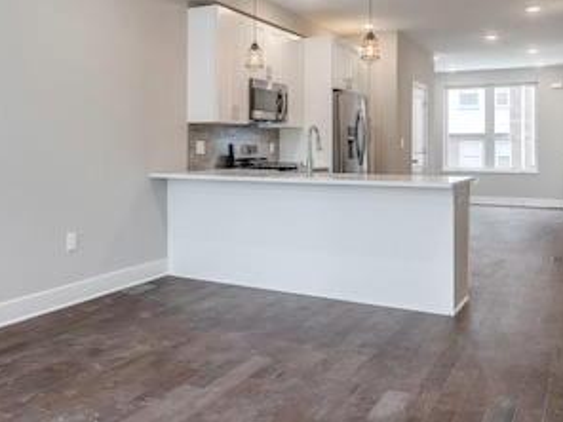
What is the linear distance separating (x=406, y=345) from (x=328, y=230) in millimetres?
1177

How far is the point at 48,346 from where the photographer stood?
11.0 feet

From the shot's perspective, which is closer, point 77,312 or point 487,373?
point 487,373

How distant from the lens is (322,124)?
6.84m

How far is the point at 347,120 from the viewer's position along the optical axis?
6.90 metres

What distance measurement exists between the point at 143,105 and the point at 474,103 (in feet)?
28.6

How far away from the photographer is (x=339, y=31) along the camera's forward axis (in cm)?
796

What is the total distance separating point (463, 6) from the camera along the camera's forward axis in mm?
6505

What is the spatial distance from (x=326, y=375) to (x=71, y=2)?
9.84 ft

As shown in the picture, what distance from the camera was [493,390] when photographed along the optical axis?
294 cm

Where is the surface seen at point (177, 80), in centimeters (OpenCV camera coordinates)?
(-93, -117, 515)

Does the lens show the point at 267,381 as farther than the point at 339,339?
No

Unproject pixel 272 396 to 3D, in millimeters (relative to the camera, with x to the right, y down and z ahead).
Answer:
(-49, 838, 2803)

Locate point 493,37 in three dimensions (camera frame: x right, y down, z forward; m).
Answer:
(2.94, -2.45, 8.37)

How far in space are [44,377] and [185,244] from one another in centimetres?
225

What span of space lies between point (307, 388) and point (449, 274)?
1.61 metres

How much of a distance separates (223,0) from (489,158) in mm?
7875

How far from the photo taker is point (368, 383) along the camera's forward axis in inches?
118

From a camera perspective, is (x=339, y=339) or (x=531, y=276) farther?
(x=531, y=276)

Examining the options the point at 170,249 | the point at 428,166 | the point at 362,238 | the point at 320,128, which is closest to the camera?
the point at 362,238

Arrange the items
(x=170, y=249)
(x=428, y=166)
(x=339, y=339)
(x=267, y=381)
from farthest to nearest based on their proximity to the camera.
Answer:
(x=428, y=166) → (x=170, y=249) → (x=339, y=339) → (x=267, y=381)

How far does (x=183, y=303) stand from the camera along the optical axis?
170 inches

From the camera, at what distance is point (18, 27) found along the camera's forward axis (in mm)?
3613
